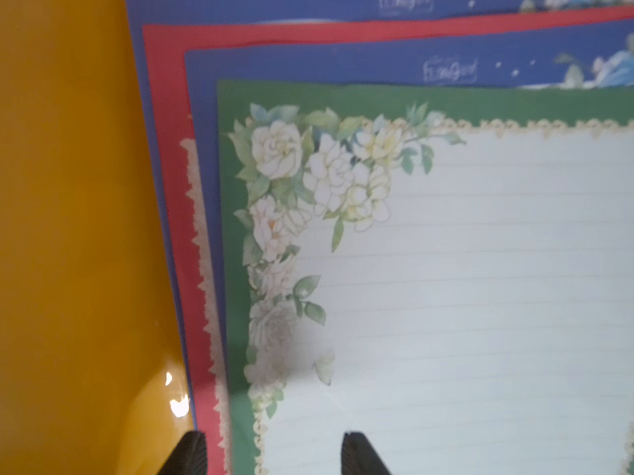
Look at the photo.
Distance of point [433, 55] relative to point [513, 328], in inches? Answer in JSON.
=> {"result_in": 3.6}
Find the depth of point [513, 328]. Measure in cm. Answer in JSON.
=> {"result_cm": 12.8}
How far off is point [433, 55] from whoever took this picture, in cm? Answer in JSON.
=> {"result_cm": 10.0}
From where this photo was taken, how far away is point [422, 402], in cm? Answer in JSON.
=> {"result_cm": 12.7}
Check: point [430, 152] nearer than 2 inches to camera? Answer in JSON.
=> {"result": false}
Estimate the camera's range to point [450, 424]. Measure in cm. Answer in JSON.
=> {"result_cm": 13.1}
